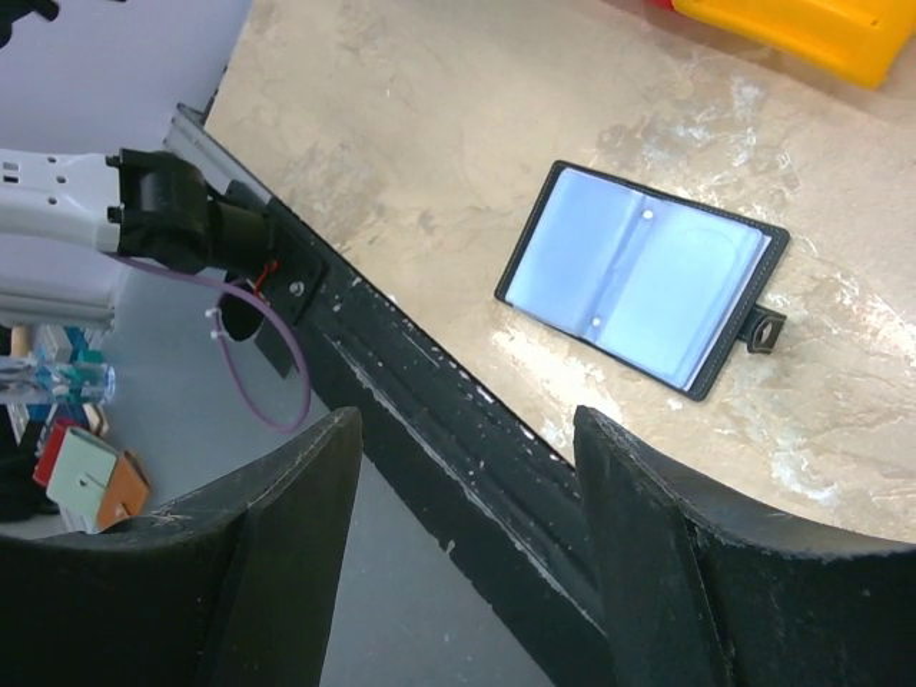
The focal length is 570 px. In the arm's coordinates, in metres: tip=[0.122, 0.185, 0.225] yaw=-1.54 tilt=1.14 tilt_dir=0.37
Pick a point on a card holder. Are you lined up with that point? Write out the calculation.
Card holder: at (650, 275)
Going straight down, the gripper lands at: (692, 429)
Offset right in the picture ≈ -0.016 m
Offset up in the picture ≈ 0.092 m
Picture right, in the arm's axes = (cos(yaw), sin(yaw)) = (cos(-1.54), sin(-1.54)) = (0.031, -1.000)
Picture up, in the arm's axes = (-sin(yaw), cos(yaw)) = (1.000, 0.031)
Move = offset right × picture right + offset up × picture up = -0.016 × (0.031, -1.000) + 0.092 × (1.000, 0.031) = (0.092, 0.019) m
New position = tip + move = (0.122, 0.185) + (0.092, 0.019) = (0.214, 0.204) m
Length of the move = √(0.092² + 0.019²) = 0.094 m
Lined up (within 0.02 m)? 0.094 ≥ 0.02, so no
